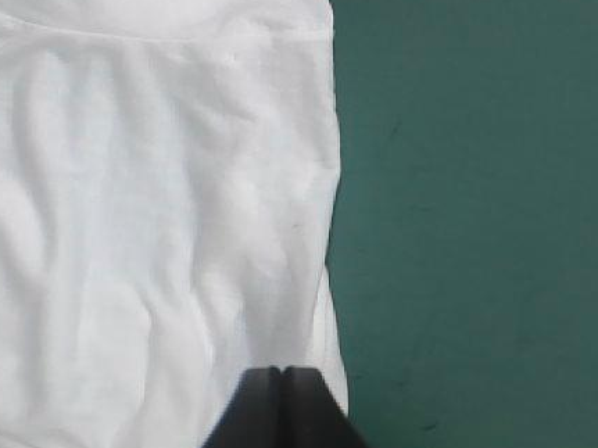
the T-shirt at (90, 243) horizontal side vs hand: left
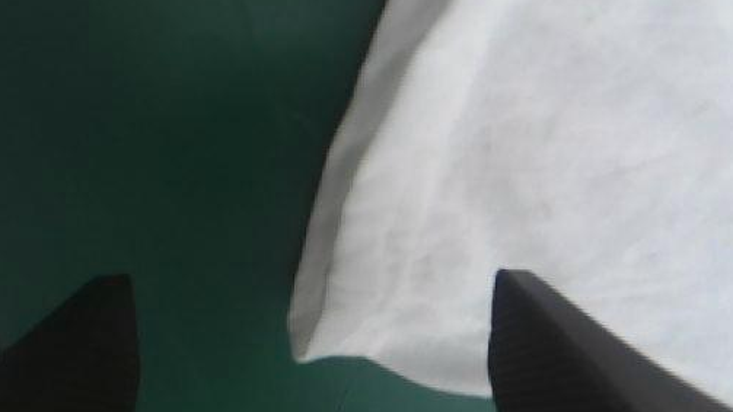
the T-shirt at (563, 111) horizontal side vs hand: right
